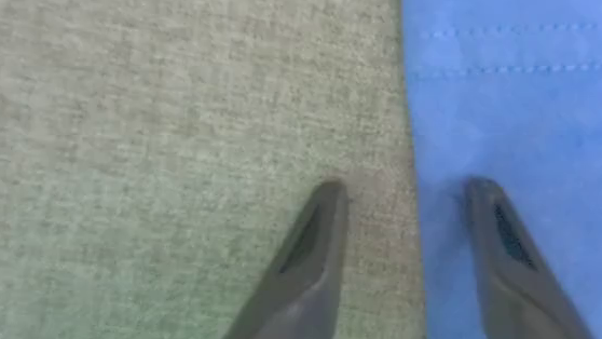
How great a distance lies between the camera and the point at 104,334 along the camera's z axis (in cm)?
10.8

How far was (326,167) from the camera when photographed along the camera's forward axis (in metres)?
0.104

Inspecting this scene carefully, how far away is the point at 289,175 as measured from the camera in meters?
0.105

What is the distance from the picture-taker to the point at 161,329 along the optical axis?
107 millimetres

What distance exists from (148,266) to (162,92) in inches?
1.31

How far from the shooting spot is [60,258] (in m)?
0.108

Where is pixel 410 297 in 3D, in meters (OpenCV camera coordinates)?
(0.021, 0.024, 0.099)

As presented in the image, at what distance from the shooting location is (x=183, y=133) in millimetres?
106

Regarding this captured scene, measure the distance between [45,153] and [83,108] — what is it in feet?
0.037

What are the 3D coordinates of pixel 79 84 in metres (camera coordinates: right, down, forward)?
(-0.042, -0.016, 0.107)

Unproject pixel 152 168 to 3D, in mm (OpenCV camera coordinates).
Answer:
(-28, 0, 107)

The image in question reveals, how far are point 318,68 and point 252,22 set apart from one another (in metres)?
0.015

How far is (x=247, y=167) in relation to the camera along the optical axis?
0.346 feet

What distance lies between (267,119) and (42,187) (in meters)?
0.044

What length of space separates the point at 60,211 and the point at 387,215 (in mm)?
62

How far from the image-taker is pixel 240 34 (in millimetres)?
105

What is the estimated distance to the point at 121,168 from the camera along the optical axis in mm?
107

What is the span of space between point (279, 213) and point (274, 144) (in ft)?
0.044
